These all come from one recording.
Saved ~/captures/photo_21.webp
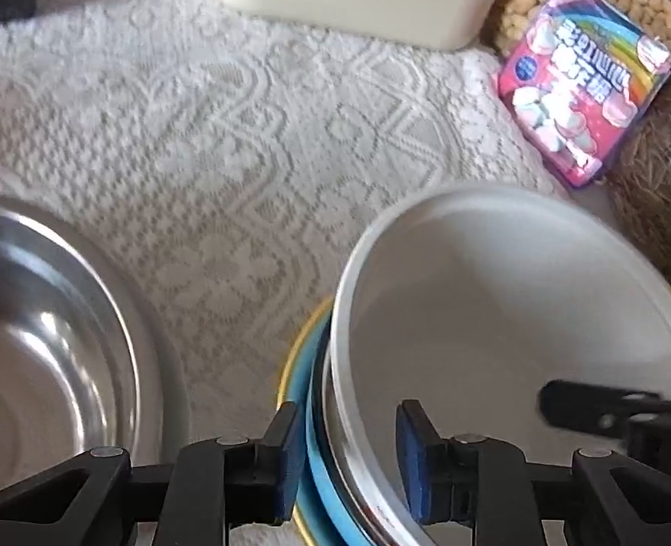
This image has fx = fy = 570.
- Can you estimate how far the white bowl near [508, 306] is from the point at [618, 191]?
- Approximately 0.294 m
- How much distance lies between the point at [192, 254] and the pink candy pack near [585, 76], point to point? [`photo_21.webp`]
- Approximately 0.326 m
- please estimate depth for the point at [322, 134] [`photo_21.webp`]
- Approximately 0.364 m
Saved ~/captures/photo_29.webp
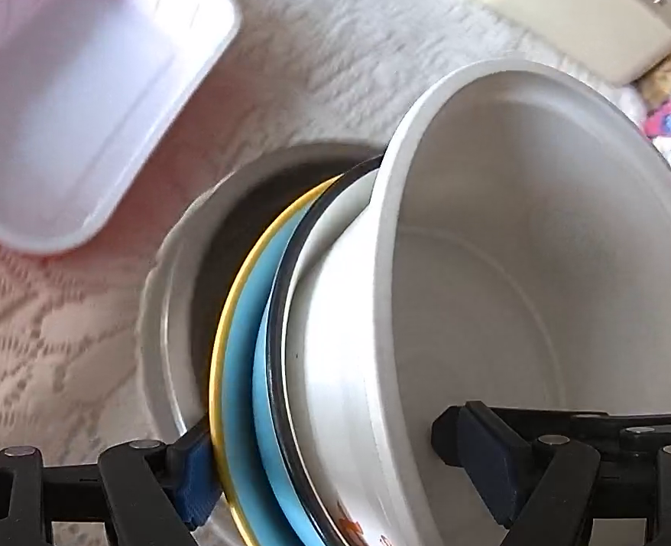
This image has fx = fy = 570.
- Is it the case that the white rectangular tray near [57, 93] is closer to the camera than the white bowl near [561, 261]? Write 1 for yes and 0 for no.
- 0
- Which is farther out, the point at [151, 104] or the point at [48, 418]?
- The point at [151, 104]
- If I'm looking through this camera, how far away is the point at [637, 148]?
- Approximately 0.143 m
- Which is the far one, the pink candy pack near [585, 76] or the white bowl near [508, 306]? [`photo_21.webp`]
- The pink candy pack
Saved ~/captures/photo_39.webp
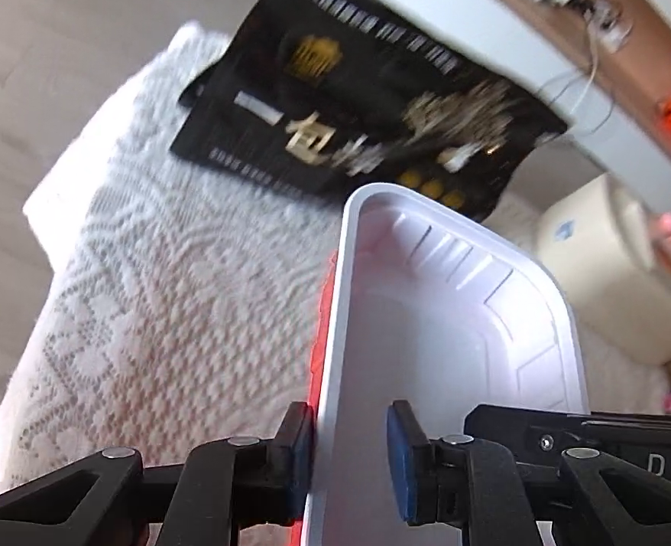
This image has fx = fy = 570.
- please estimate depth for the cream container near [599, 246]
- Approximately 0.498 m
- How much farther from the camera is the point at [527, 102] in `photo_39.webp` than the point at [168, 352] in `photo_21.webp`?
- 0.162 m
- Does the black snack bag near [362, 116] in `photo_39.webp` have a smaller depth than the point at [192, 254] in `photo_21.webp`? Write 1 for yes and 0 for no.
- 0
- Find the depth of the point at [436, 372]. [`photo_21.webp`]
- Approximately 0.171 m
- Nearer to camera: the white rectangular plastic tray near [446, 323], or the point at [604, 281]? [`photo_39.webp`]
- The white rectangular plastic tray near [446, 323]
